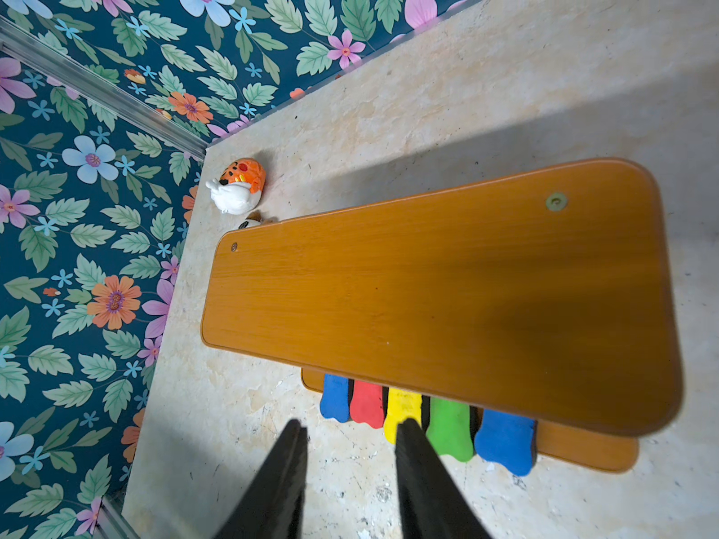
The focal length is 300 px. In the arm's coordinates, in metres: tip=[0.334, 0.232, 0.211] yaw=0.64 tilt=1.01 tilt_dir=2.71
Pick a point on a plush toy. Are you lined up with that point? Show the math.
Plush toy: pixel (236, 189)
Going straight down, the gripper lands at: (485, 408)
Offset right in the picture ~ -0.316 m
Offset up in the picture ~ 0.287 m
Picture right, in the arm's axes = (cos(yaw), sin(yaw)) = (cos(0.64), sin(0.64)) = (0.802, 0.597)
Picture up, in the arm's axes = (-sin(yaw), cos(yaw)) = (-0.597, 0.802)
Move = offset right * picture right + offset up * picture up = -0.316 * (0.802, 0.597) + 0.287 * (-0.597, 0.802) = (-0.425, 0.042) m
Goal = tip + move = (0.334, 0.232) + (-0.425, 0.042) = (-0.091, 0.274) m
Length of the move = sqrt((-0.425)**2 + 0.042**2) = 0.427 m
Lined up (within 0.02 m)? 0.427 >= 0.02, so no
